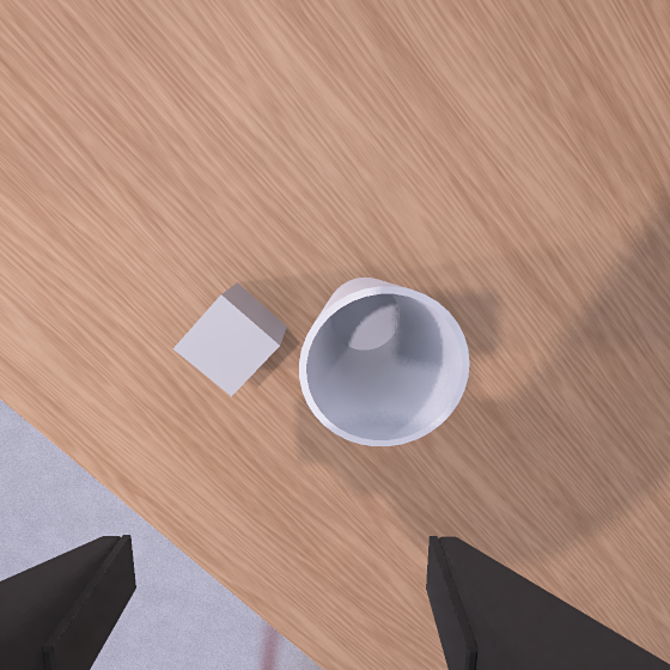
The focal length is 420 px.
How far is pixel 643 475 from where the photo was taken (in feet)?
0.995

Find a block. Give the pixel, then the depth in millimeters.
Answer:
[232, 339], 228 millimeters

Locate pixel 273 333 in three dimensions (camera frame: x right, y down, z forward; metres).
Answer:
(-0.035, -0.001, 0.238)

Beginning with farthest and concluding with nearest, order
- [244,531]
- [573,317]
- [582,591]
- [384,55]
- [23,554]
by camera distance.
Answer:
[23,554] > [582,591] > [244,531] > [573,317] > [384,55]

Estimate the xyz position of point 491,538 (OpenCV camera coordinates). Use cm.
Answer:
(11.7, 15.3, 31.6)

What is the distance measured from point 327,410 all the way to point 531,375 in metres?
0.165

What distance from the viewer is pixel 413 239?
0.255m

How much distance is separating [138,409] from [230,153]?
175 mm

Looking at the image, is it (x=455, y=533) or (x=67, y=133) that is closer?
(x=67, y=133)

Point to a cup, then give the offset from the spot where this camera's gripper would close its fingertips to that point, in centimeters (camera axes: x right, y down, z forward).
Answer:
[383, 364], offset (4.0, -3.0, 15.9)

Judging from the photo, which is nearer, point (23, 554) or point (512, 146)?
point (512, 146)

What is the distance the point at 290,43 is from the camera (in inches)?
8.91

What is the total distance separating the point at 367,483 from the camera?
0.302 metres

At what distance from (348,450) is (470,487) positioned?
0.093m

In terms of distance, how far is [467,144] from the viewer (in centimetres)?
24.1

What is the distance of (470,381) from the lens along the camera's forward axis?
0.281 metres

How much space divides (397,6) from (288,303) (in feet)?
0.559

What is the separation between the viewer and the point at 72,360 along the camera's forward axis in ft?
0.896

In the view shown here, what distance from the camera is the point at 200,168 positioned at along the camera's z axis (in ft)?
0.796
